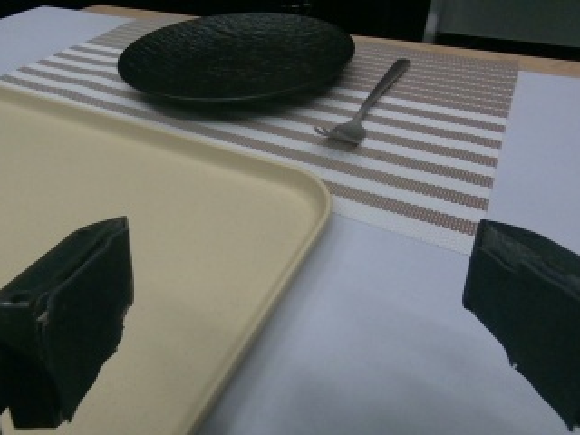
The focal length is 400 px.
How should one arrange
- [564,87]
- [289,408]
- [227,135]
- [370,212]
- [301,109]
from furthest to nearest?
[564,87] → [301,109] → [227,135] → [370,212] → [289,408]

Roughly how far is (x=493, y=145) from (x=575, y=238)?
3.36 inches

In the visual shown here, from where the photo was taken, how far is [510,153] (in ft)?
0.861

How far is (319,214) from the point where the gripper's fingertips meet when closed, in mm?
98

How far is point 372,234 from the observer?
20.9cm

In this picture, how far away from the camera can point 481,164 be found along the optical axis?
254 millimetres

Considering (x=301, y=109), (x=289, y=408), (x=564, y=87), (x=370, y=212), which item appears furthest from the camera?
(x=564, y=87)

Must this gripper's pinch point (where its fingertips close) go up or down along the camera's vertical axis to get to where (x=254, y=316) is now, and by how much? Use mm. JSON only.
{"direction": "down", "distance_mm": 33}

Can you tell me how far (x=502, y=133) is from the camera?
0.281 m

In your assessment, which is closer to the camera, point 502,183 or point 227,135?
point 502,183

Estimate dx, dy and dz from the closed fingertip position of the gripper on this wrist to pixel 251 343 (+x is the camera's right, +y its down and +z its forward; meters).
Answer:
(-0.015, 0.042, 0.039)

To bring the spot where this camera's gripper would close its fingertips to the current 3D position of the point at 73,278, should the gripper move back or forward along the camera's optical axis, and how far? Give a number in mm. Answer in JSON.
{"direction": "back", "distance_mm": 50}

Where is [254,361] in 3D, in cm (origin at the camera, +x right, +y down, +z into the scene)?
(-1.4, 5.8, 15.7)

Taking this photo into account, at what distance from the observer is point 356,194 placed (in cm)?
23.2

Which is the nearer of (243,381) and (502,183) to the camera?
(243,381)

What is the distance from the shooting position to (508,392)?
14.8 cm

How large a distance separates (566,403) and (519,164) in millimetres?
214

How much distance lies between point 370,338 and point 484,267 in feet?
0.277

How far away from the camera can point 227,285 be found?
0.594ft

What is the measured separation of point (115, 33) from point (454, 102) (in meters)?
0.394

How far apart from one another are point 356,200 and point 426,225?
0.040 m

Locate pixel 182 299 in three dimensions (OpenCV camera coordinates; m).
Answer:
(-0.049, 0.037, 0.174)

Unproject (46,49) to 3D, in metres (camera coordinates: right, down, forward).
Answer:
(-0.280, -0.193, 0.429)

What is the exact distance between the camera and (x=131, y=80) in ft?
1.015

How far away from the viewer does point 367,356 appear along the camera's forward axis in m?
0.159

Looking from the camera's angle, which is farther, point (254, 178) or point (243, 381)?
point (254, 178)

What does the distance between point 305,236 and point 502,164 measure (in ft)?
0.460
